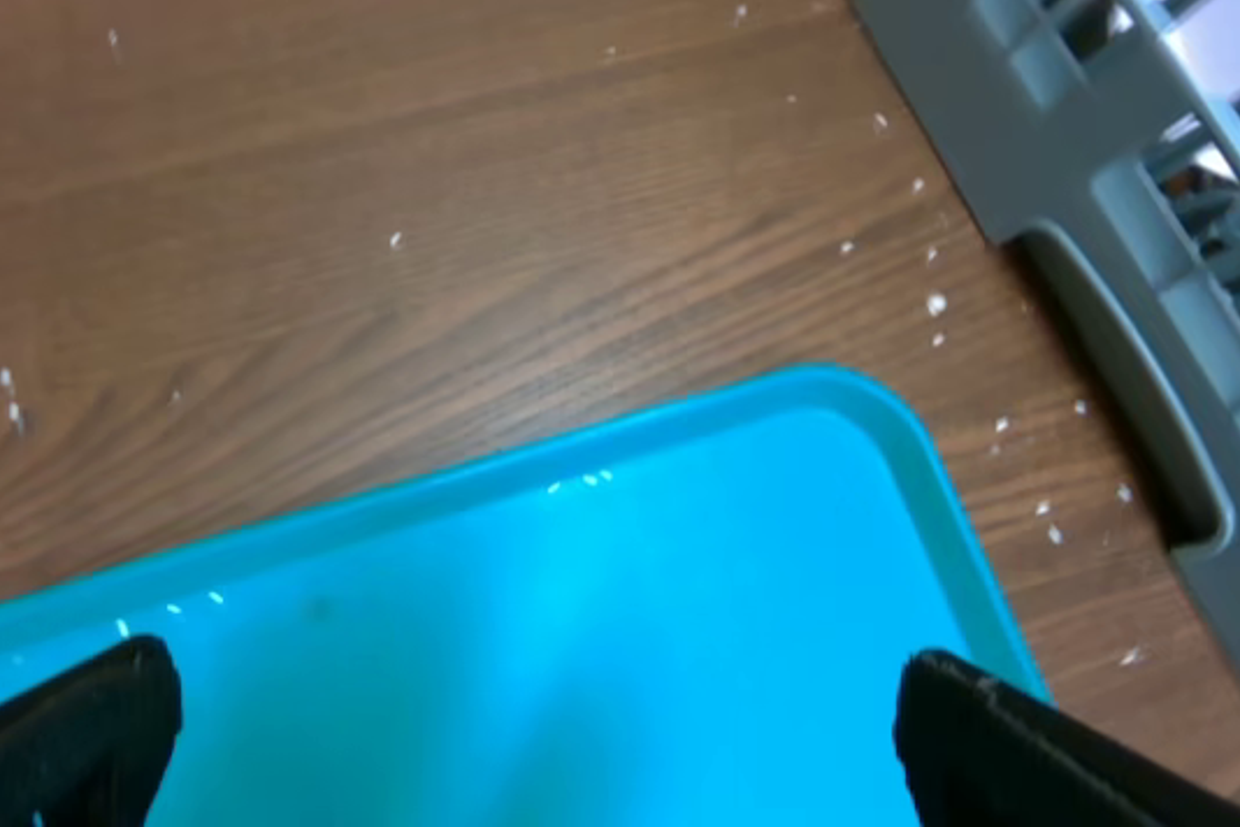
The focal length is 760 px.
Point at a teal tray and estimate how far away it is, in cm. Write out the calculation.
Pixel: (581, 633)
Edges: (8, 603), (1000, 594)
Size in pixels = √((1000 - 8)² + (603 - 594)²) = 992 px
Physical size ≈ 36.7 cm
Distance from the camera = focal length × physical size / size in pixels = 760 × 36.7 / 992 = 28.1 cm
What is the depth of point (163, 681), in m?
0.093
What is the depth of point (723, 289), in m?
0.334
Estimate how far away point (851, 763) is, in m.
0.284
